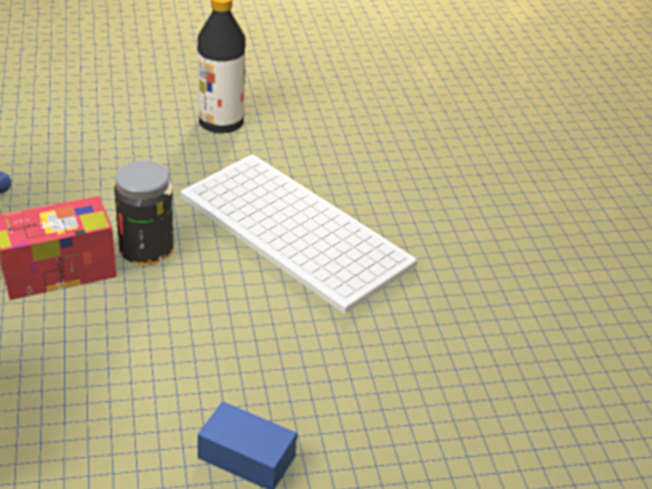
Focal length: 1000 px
Query: I need to know if the box at (55, 247) is closer than 230 centimeters to the camera.
Result: Yes
Query: What's the 3D distance the jar at (144, 212) to the box at (55, 247) (cm)? Digits only.
Result: 11.0
Query: camera to the keyboard at (300, 232) distance pls
(in cm) Digits only.
Result: 126.7
Query: what is distance of the point at (222, 211) to the camera
(in cm) Digits only.
Result: 129.2
Query: Distance, the keyboard at (300, 232) to the point at (39, 240) (cm)? Digits only.
Result: 32.7
Query: What distance is the point at (324, 332) from the camera at (cm)? Digits only.
Result: 115.6
